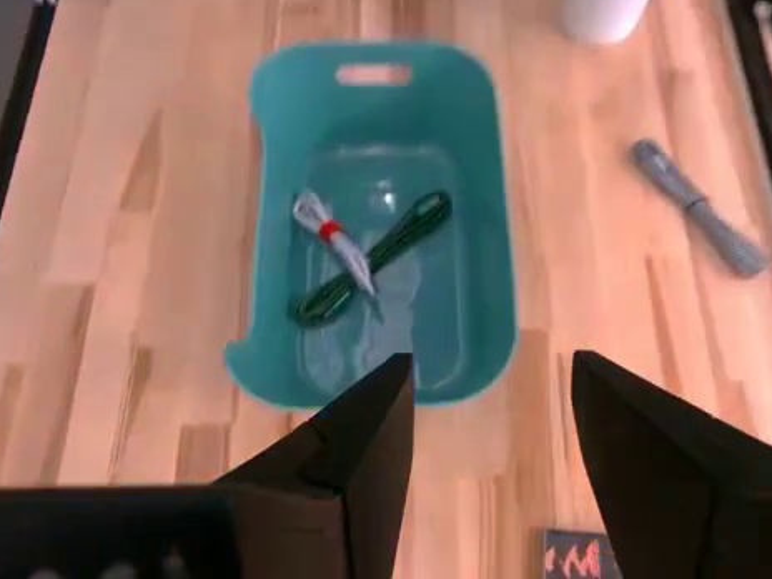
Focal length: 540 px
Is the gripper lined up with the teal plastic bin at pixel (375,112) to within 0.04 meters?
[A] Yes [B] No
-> [B] No
